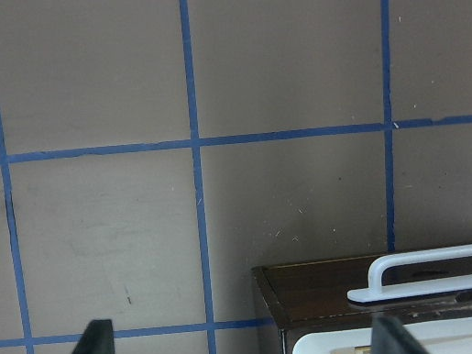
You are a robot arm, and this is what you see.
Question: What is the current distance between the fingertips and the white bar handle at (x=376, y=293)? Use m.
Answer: Approx. 0.259 metres

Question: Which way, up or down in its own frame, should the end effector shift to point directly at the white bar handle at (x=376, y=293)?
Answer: Down

